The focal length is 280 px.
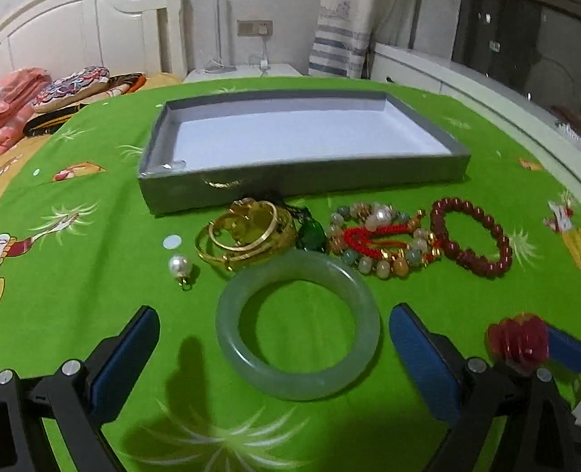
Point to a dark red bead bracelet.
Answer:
(476, 238)

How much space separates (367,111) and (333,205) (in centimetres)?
21.5

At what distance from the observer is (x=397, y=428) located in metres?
0.100

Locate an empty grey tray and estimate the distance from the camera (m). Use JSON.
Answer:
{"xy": [304, 183], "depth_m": 0.201}

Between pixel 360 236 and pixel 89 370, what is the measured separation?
0.158 metres

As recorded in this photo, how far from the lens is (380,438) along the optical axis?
0.317 feet

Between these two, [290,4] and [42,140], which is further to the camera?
[290,4]

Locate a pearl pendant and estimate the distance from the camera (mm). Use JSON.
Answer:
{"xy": [181, 268], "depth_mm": 147}

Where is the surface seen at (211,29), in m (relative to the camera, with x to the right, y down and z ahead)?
(-0.371, -1.002, 1.045)

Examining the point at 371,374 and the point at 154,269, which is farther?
the point at 154,269

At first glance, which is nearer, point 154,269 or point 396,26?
point 154,269

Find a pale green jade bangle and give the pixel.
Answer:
(298,327)

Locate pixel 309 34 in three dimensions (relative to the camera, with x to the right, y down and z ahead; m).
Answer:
(0.112, -1.031, 1.163)

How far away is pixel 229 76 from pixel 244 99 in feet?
3.017

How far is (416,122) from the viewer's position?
0.974 feet

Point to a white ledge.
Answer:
(503, 91)

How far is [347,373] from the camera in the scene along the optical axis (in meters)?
0.107

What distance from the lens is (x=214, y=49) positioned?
44.11 inches

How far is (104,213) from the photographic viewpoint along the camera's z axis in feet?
0.603

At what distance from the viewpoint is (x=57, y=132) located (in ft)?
1.002

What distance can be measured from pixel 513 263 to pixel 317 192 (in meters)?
0.174

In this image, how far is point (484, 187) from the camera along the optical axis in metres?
0.245

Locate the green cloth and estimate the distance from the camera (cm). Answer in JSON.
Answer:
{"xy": [73, 294], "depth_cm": 13.3}
